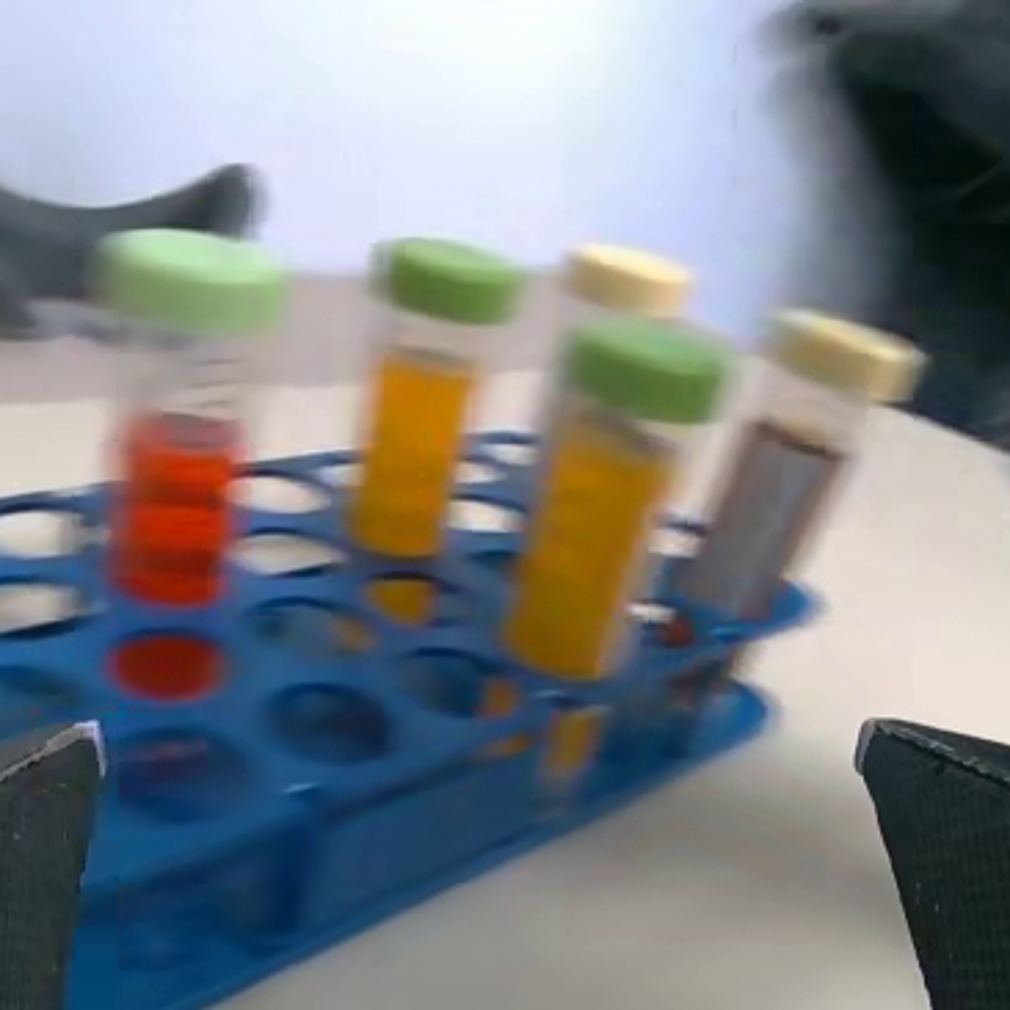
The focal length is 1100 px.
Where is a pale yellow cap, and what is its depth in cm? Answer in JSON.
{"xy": [845, 357], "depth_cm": 25.3}
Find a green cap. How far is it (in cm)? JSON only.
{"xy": [183, 282], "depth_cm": 20.7}
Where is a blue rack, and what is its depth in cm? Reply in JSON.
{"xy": [362, 765], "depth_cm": 20.8}
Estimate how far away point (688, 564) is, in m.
0.30
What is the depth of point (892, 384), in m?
0.26
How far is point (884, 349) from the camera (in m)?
0.26
